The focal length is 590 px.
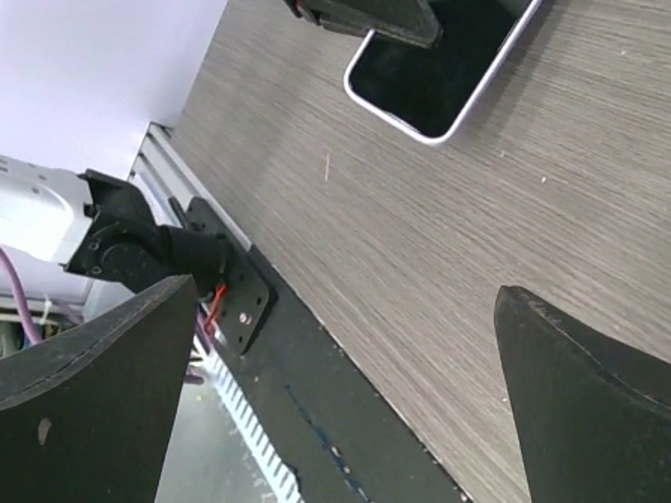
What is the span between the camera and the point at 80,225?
44.9 cm

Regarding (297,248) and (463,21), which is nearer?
(463,21)

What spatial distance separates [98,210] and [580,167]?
1.144ft

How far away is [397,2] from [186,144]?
42.0 centimetres

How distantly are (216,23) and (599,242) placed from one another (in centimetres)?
59.1

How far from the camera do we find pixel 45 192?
1.437 feet

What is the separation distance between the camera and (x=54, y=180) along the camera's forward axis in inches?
17.84

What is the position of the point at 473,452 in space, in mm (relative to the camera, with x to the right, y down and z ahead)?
(78, 113, 332)

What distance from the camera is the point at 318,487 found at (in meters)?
0.419

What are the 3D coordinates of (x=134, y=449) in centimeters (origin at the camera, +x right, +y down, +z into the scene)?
(-3.8, 3.7, 11.3)

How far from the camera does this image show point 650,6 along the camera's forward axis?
293 mm

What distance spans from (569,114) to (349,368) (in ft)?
0.730

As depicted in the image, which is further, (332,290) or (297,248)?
(297,248)

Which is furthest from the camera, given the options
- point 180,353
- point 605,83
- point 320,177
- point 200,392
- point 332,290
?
point 200,392

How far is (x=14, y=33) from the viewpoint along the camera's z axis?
65.5 centimetres

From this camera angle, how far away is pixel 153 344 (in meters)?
0.121

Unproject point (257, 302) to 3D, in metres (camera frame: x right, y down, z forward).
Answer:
(-0.067, 0.043, 0.510)

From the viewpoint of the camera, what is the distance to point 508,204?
34.1cm

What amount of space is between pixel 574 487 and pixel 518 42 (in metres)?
0.315

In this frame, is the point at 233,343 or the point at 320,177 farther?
the point at 233,343

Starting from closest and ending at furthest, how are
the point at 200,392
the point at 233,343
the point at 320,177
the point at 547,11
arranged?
the point at 547,11, the point at 320,177, the point at 233,343, the point at 200,392

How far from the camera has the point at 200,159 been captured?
2.161ft

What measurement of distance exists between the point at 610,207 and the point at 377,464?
216 millimetres
